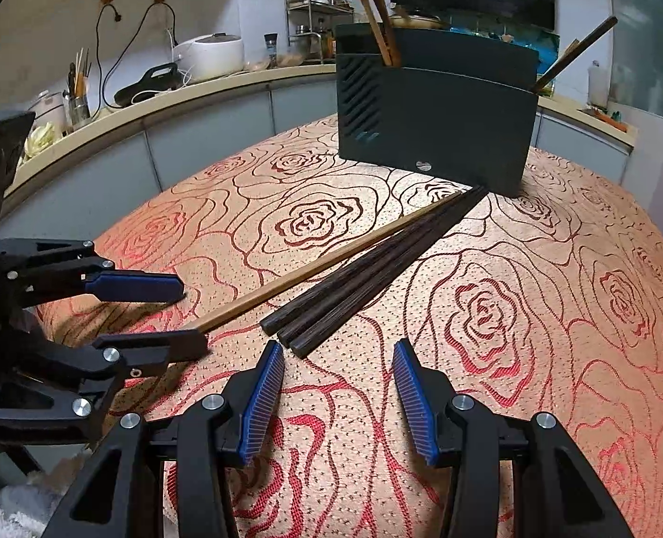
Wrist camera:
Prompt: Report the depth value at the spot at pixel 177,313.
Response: About 0.152 m

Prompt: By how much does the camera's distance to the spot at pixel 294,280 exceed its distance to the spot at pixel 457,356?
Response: About 0.043 m

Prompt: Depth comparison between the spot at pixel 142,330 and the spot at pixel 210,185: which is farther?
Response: The spot at pixel 210,185

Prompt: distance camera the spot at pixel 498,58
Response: About 0.199 m

